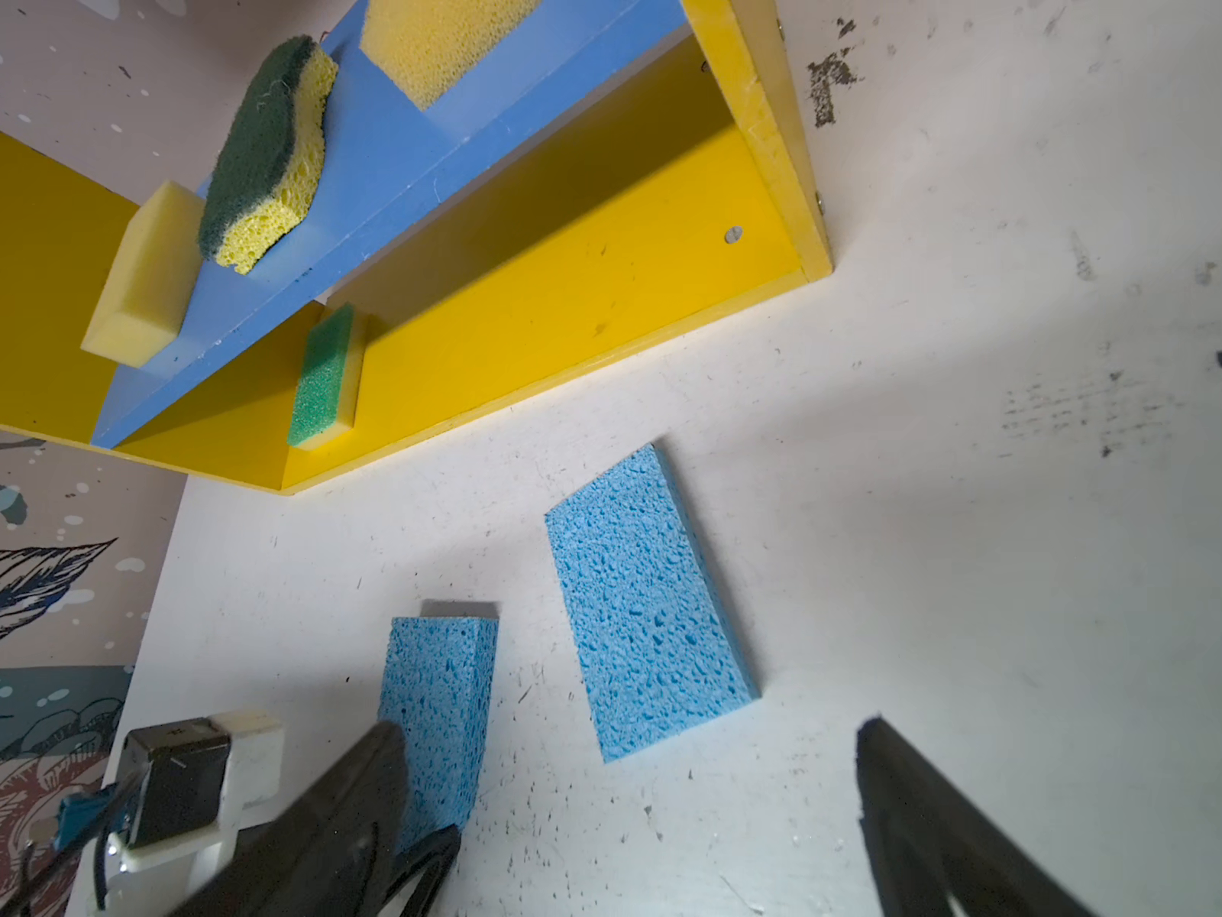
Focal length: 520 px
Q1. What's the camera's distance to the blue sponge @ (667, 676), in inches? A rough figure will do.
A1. 9 in

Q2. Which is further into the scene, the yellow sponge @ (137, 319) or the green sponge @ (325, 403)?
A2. the green sponge

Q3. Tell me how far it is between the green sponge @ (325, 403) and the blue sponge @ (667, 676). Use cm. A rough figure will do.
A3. 37 cm

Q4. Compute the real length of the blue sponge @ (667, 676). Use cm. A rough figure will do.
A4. 12 cm

